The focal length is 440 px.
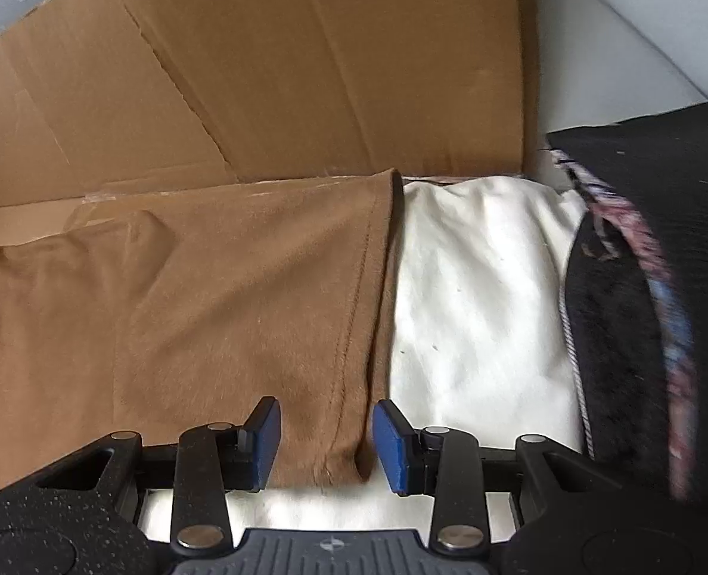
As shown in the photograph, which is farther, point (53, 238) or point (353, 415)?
point (53, 238)

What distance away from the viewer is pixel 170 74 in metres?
0.271

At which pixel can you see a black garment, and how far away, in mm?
(698, 257), 85 mm

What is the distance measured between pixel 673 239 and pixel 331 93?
0.230 m

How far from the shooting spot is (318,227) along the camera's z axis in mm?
269

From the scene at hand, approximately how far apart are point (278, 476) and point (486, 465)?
12.8cm

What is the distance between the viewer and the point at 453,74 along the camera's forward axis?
9.23 inches

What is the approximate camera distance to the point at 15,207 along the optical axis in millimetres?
488

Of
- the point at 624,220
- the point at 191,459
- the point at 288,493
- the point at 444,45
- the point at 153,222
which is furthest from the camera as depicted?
the point at 153,222

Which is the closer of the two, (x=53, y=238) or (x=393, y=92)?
(x=393, y=92)

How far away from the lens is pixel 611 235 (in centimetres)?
12.4

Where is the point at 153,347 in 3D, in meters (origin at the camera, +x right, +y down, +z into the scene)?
(-0.121, 0.035, 0.247)

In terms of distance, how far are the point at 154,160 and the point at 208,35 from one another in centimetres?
16.1

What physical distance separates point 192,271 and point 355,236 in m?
0.112

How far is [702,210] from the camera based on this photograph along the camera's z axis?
9.5cm

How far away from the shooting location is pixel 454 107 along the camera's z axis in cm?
25.6

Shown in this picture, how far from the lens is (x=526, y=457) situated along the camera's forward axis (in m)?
0.081

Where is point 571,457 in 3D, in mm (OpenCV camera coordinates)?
(45, 35, 79)
